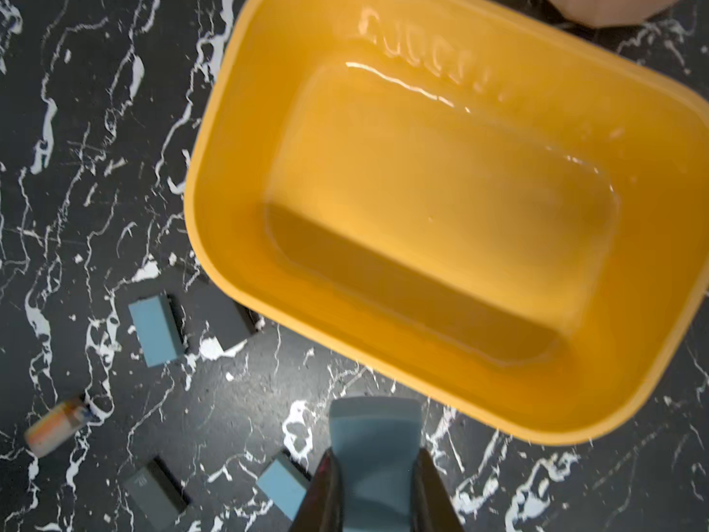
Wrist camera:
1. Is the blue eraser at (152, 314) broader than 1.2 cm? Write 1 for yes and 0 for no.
1
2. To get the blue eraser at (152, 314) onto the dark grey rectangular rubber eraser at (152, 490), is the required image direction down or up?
down
